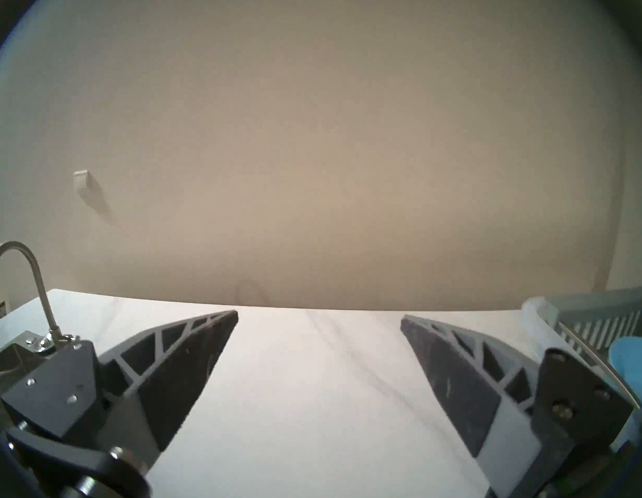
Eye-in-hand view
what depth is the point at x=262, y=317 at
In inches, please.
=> It's 26.2 in away.
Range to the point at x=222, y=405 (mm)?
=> About 397 mm from the camera.
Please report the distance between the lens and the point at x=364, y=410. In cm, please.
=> The point at x=364, y=410 sits about 39.2 cm away.
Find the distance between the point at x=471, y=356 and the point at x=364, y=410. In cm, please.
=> Best guess: 38.7 cm.
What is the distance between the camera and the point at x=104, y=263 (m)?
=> It's about 0.917 m away.
